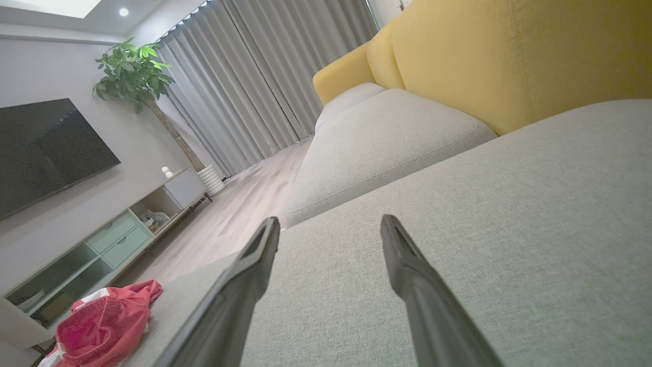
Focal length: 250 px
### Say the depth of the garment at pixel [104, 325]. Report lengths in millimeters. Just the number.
350

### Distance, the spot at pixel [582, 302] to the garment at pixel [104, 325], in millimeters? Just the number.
537

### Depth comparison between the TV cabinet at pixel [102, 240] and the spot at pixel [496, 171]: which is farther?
TV cabinet at pixel [102, 240]

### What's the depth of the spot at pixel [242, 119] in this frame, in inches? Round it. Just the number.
144

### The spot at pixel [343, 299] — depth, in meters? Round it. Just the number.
0.25

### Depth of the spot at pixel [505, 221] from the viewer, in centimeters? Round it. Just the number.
24

